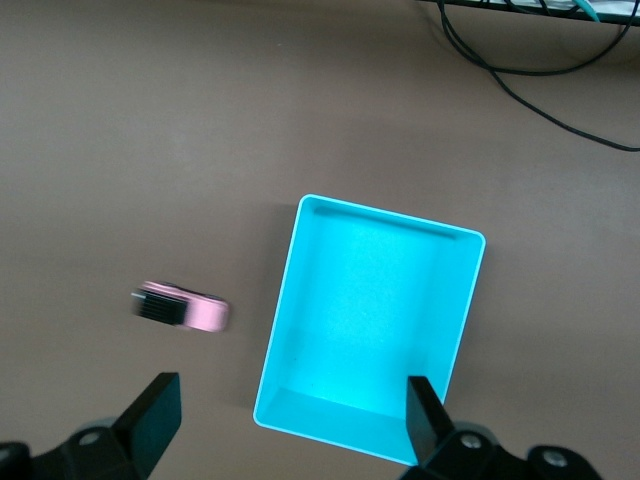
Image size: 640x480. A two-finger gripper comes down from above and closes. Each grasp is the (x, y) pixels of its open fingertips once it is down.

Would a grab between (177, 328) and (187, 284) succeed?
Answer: Yes

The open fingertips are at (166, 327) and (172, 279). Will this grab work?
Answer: Yes

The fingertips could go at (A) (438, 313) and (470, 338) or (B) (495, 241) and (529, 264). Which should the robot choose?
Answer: A

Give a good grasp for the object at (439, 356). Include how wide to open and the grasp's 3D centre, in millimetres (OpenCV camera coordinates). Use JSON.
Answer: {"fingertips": [[441, 310], [476, 306]], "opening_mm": 46, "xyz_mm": [180, 88, 507]}

